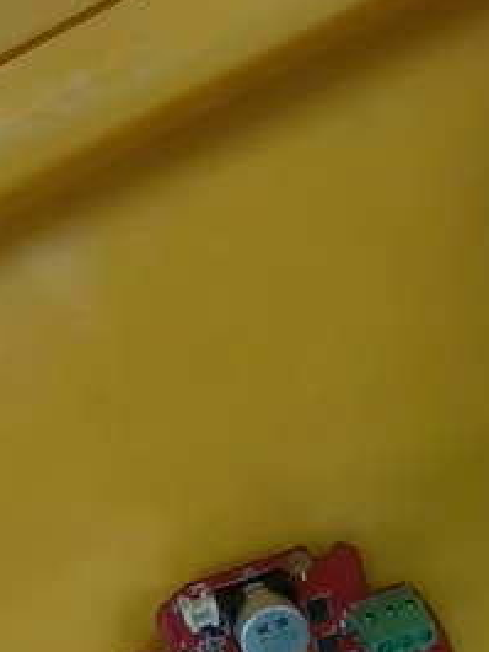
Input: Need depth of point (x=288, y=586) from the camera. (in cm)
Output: 22.2 centimetres
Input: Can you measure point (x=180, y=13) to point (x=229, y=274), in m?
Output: 0.081 metres
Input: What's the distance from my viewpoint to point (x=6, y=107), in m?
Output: 0.147 metres
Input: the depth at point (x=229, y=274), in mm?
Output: 219 millimetres
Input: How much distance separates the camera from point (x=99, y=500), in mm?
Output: 227 millimetres
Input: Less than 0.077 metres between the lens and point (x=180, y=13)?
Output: No
